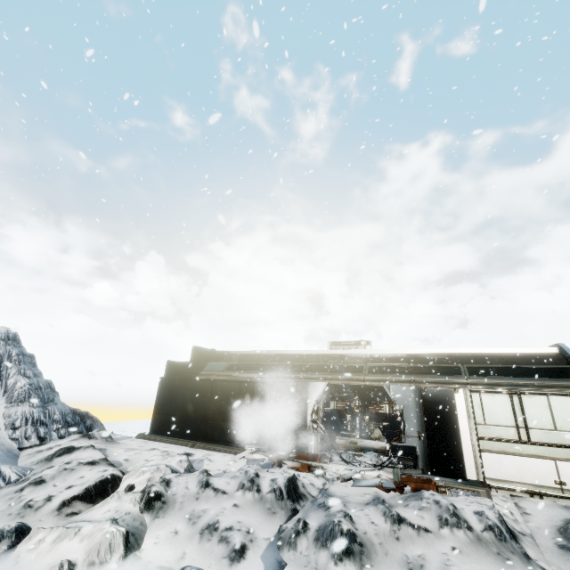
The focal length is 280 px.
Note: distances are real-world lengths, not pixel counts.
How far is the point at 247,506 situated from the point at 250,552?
1.34 meters

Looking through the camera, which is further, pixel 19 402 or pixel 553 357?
pixel 19 402

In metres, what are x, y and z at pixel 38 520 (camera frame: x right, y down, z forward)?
(-5.87, 5.61, 6.79)

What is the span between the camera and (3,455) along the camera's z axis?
33.7 feet

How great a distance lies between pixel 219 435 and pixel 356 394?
28.5 feet

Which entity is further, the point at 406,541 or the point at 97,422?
the point at 97,422

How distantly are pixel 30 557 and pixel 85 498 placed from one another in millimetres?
1805

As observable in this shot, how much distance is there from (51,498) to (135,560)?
10.9ft

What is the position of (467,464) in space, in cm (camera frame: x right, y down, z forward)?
(584, 576, 914)

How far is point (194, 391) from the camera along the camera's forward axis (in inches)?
561

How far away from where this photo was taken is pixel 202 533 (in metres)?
6.38

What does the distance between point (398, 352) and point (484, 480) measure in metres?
5.77

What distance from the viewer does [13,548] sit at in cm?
600

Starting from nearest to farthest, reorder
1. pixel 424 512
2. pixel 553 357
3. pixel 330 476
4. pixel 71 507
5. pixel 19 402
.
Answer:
pixel 424 512
pixel 71 507
pixel 330 476
pixel 553 357
pixel 19 402

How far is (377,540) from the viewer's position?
5.98 m

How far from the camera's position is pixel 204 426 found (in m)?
13.4

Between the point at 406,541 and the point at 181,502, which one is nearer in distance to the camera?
the point at 406,541

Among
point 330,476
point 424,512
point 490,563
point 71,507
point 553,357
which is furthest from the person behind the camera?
point 553,357

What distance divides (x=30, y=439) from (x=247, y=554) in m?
11.2

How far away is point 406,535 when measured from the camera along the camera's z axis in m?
6.03

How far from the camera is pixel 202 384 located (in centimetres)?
1420

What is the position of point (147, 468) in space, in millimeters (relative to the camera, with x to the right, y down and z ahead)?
(-4115, 5474, 8523)

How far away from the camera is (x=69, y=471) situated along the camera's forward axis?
855 cm
